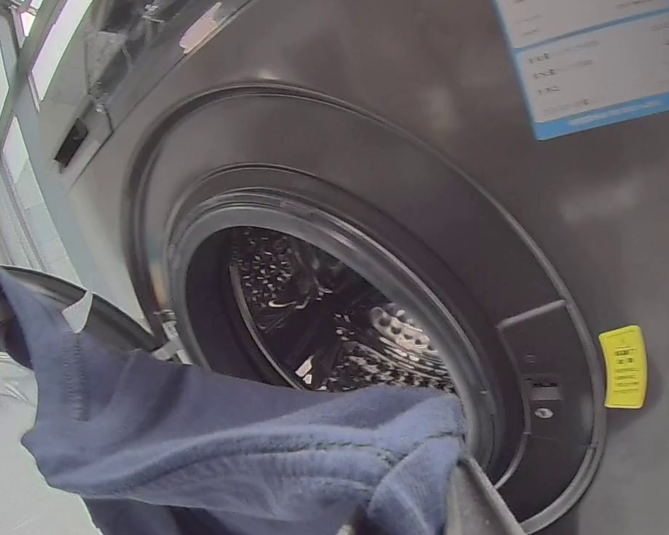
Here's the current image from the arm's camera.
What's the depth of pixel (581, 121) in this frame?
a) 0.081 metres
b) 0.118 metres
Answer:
b)
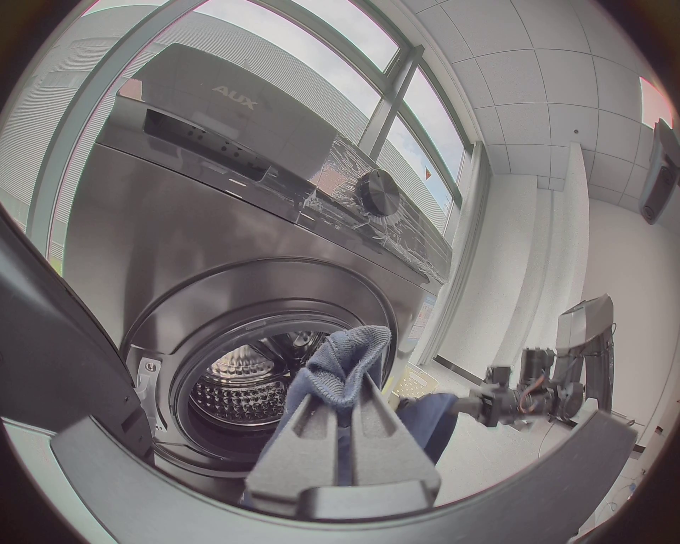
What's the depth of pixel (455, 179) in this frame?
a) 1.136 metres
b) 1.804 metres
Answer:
b)
